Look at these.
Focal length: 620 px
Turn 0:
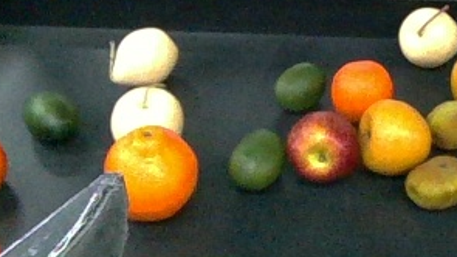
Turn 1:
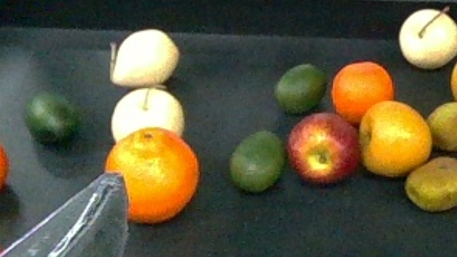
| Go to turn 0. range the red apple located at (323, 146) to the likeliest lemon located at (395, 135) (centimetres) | 8.2 |
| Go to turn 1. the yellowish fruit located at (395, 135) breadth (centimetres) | 8.0 |
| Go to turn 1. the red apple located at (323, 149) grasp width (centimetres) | 8.1 |
